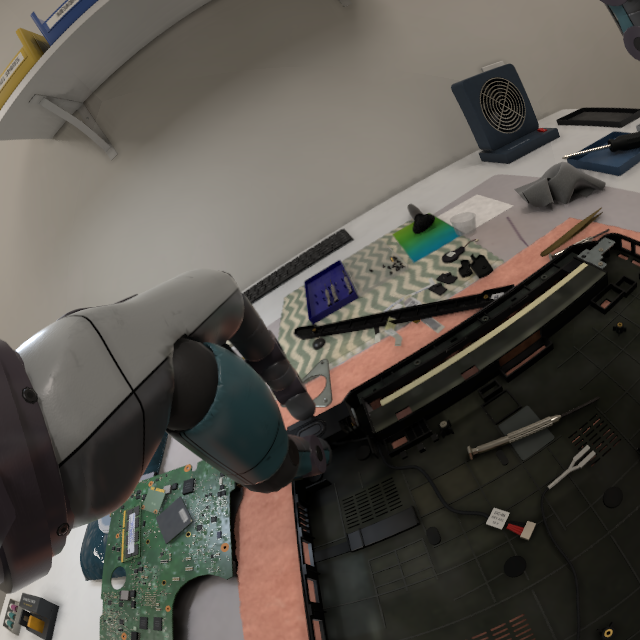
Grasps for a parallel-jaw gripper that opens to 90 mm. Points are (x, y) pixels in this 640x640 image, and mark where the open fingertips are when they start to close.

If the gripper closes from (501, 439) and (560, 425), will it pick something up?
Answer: No

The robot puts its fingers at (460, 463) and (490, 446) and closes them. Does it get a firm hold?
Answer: No

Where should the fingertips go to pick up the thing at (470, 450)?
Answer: [[529, 412], [546, 447]]

